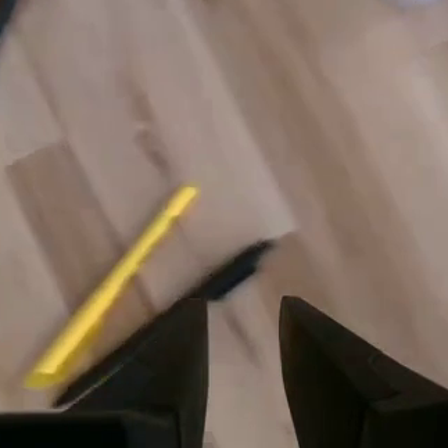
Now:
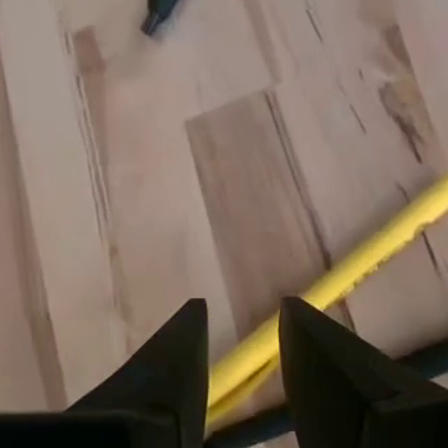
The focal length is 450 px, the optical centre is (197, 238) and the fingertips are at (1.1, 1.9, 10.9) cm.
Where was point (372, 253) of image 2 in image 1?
[148, 240]
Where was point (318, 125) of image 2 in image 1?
[101, 162]
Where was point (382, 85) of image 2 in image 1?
[141, 132]
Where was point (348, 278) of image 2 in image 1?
[135, 258]
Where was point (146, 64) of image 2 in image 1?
out of view
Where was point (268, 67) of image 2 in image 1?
[59, 124]
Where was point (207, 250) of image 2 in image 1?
[37, 259]
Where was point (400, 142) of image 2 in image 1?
[154, 168]
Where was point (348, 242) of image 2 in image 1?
[132, 235]
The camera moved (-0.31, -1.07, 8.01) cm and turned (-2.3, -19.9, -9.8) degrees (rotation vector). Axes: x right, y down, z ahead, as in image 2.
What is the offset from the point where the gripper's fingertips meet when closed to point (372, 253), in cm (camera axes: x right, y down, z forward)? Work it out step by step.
Same point in image 1: (148, 240)
Lens distortion: small
With the camera's turn undone = (148, 240) rotated by (2.3, 19.9, 9.8) degrees = (308, 227)
Parallax in x = 308 - 372 = -64 px
Pixels from centre = 308 - 197 = 111 px
Depth = (focal length · move right - pixels from centre · move ahead) / parallax = (450 · (-0.31) - 111 · 8.01) / (-64) = (-139.5 - 889.11) / (-64) = -1028.61 / (-64) = 16.1 cm
Right of the camera = (x - centre x) · depth / focal length = (372 - 197) · 16.1 / 450 = 6.3 cm
Down from the camera = (y - centre y) · depth / focal length = (253 - 238) · 16.1 / 450 = 0.5 cm
From the fingertips = (right, down, depth) - fingertips = (6.3, 0.5, 16.1) - (1.1, 1.9, 10.9) = (5.2, -1.4, 5.2) cm
Between the fingers? no
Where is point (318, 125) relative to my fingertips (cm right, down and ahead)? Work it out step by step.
Same point in image 1: (101, 162)
Lens distortion: small
With the camera's turn undone = (101, 162) rotated by (2.3, 19.9, 9.8) degrees = (274, 142)
Parallax in x = 274 - 318 = -44 px
Pixels from centre = 274 - 197 = 77 px
Depth = (focal length · move right - pixels from centre · move ahead) / parallax = (450 · (-0.31) - 77 · 8.01) / (-44) = (-139.5 - 616.77) / (-44) = -756.27 / (-44) = 17.2 cm
Right of the camera = (x - centre x) · depth / focal length = (318 - 197) · 17.2 / 450 = 4.6 cm
Down from the camera = (y - centre y) · depth / focal length = (125 - 238) · 17.2 / 450 = -4.3 cm
From the fingertips = (right, down, depth) - fingertips = (4.6, -4.3, 17.2) - (1.1, 1.9, 10.9) = (3.5, -6.2, 6.3) cm
Between the fingers? no
